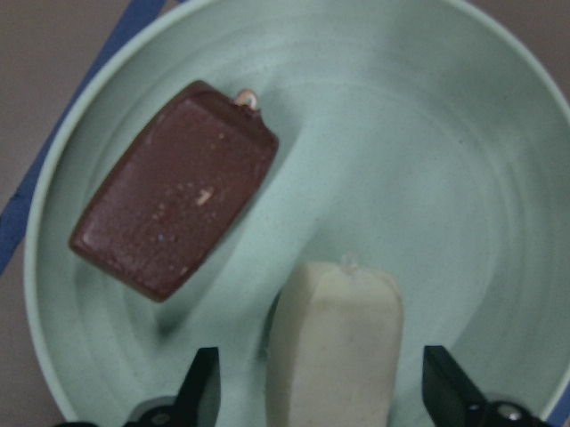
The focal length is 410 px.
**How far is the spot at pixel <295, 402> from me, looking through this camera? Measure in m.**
Approximately 0.120 metres.

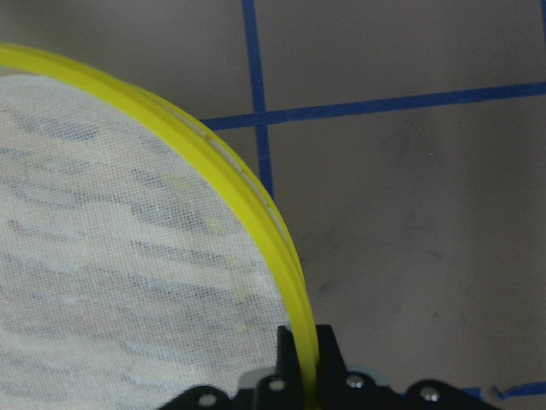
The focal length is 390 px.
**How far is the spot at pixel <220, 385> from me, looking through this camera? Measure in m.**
Approximately 0.162 metres.

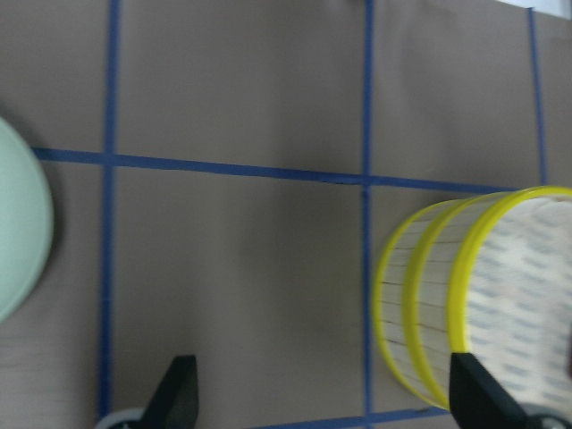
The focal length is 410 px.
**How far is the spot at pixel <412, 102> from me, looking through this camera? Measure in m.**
Approximately 0.458 metres.

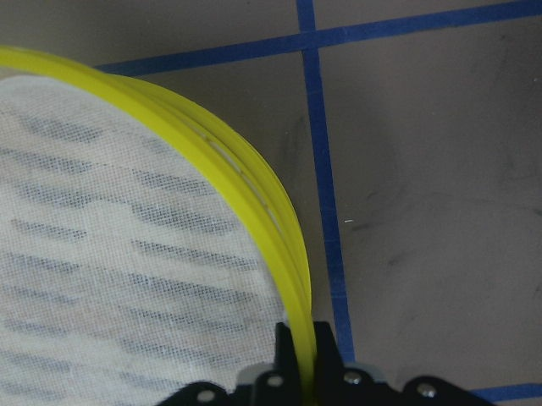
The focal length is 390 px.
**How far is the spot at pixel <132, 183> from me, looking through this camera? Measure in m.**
Approximately 0.156 metres.

